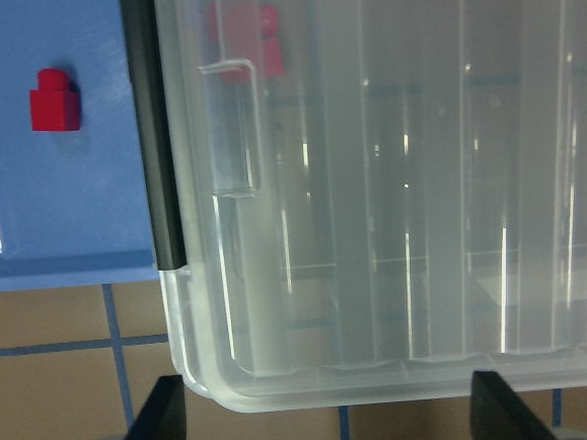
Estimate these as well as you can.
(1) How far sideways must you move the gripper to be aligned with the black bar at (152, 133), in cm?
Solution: left 9.6
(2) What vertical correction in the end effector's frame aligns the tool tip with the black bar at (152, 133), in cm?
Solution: up 9.2
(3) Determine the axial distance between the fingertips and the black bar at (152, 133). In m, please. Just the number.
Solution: 0.136
